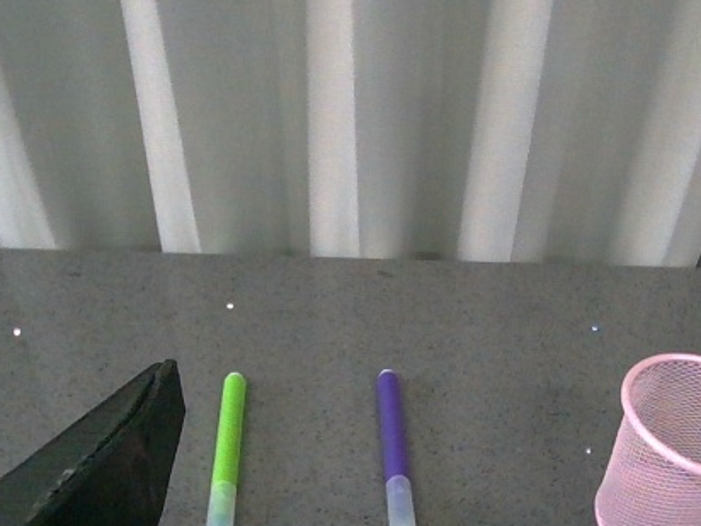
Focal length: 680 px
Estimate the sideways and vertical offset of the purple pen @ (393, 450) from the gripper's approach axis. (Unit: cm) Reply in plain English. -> Aligning the claw with the purple pen @ (393, 450) in gripper coordinates takes 0.5 centimetres to the left and 26.4 centimetres down.
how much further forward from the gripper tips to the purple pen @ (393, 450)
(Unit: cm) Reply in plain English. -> Depth-wise, along the approach, the purple pen @ (393, 450) lies in front of the fingers by 23.8 centimetres.
